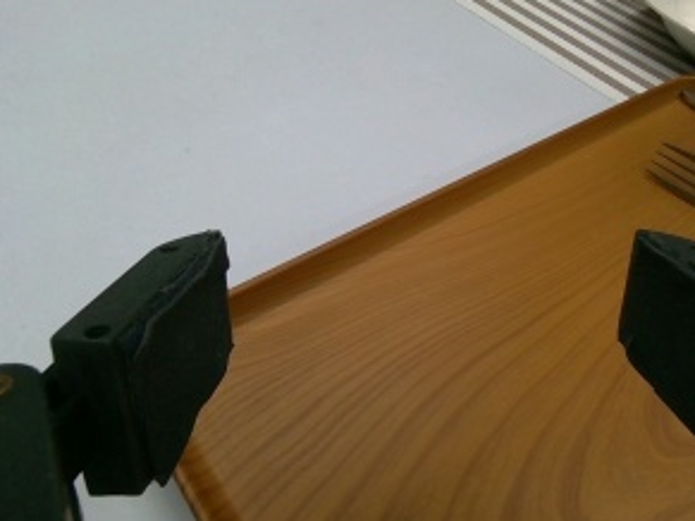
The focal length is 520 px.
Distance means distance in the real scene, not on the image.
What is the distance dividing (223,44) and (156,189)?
13.1 centimetres

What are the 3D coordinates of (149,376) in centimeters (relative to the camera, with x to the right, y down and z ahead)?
(-2.7, 1.6, 7.4)

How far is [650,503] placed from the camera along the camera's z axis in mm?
149

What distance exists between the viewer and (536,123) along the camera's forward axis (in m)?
0.289

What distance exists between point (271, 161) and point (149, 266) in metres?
0.166

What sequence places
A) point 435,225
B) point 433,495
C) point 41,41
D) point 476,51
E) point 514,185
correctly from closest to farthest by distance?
point 433,495 < point 435,225 < point 514,185 < point 41,41 < point 476,51

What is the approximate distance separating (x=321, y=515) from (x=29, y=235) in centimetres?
15.4

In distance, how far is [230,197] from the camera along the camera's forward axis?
0.758 feet

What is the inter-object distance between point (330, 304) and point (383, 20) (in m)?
0.247

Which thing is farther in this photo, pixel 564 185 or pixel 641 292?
pixel 564 185

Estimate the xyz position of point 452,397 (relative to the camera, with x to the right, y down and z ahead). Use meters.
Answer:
(0.035, 0.045, 0.169)

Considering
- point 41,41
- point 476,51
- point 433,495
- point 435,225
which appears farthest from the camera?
point 476,51

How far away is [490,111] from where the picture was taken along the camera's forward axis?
0.294 meters

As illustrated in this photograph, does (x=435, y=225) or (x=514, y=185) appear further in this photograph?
(x=514, y=185)

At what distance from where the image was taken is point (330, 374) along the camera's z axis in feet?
0.567

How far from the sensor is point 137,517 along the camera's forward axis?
0.472 ft

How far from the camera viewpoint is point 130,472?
0.243 feet

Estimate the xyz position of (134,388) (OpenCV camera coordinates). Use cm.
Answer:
(-2.8, 1.7, 7.1)

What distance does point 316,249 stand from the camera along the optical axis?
197 millimetres

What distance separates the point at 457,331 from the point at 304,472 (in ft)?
0.239

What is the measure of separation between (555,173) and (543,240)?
0.169 ft

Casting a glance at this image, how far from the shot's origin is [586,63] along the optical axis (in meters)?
0.345

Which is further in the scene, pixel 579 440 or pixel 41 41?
pixel 41 41
